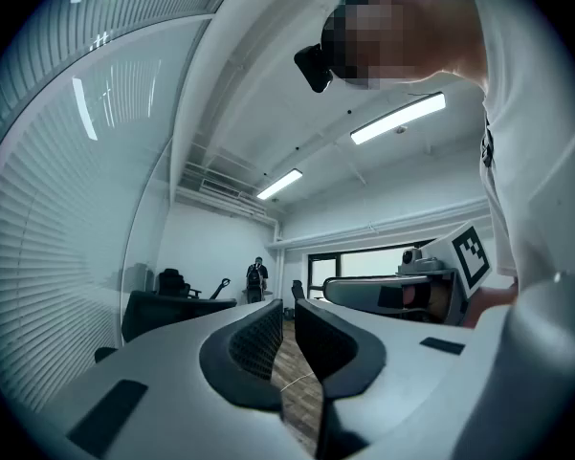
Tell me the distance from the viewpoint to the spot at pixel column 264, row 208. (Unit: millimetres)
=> 4128 mm
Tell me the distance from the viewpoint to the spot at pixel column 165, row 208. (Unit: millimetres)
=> 2233 mm
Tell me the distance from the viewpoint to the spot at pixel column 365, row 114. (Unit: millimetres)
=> 1632 mm
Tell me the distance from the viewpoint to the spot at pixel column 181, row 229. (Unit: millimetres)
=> 2881 mm
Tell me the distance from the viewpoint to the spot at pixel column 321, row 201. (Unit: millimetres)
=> 3704 mm
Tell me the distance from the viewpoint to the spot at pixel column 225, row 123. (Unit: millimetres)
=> 2026 mm
